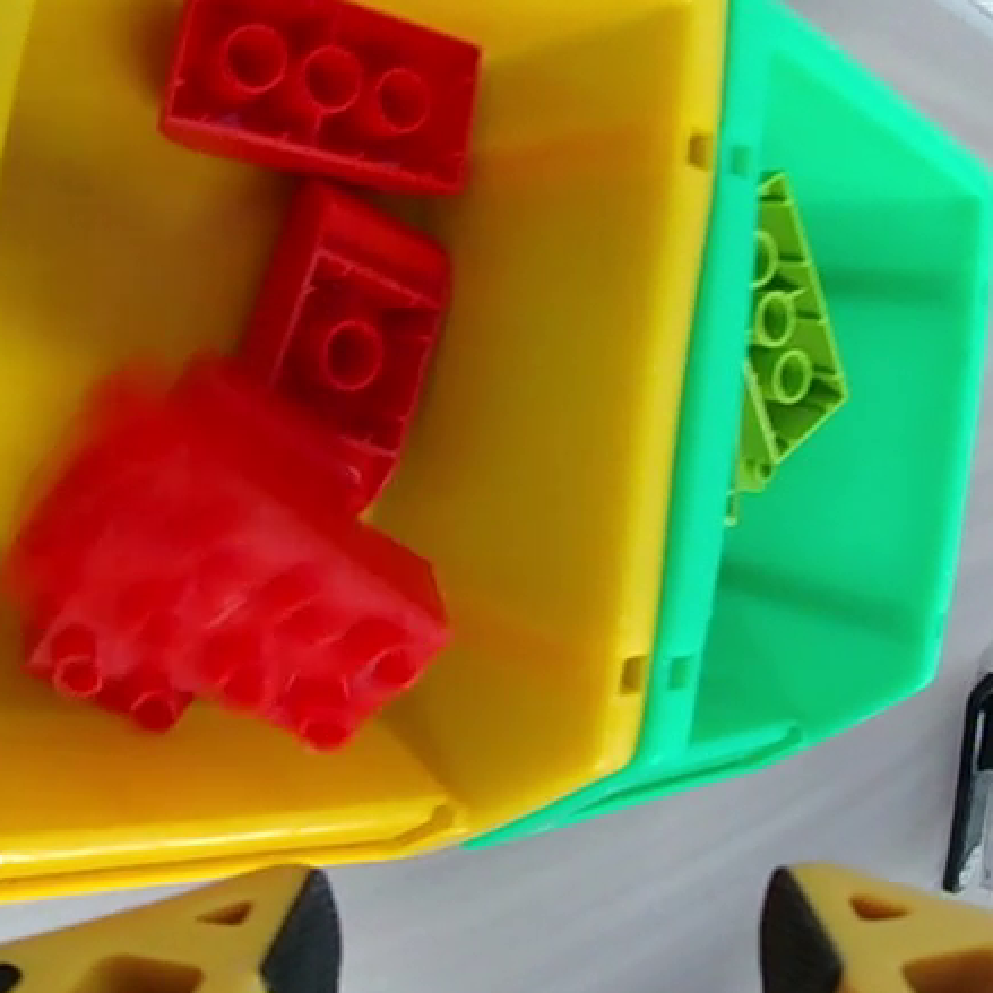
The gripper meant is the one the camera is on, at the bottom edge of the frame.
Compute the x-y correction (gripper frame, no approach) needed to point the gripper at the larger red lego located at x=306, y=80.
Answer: Left: 3.9 cm and up: 7.4 cm.
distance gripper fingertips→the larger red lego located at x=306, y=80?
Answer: Approximately 13.9 cm.
